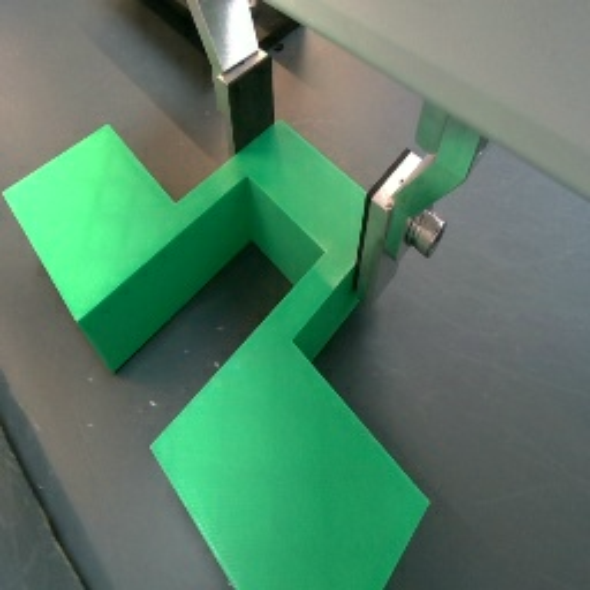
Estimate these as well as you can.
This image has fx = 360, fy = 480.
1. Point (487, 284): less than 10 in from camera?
yes
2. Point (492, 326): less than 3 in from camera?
no
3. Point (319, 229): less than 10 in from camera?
yes
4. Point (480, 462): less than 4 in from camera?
no
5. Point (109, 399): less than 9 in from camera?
yes
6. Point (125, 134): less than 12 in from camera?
yes
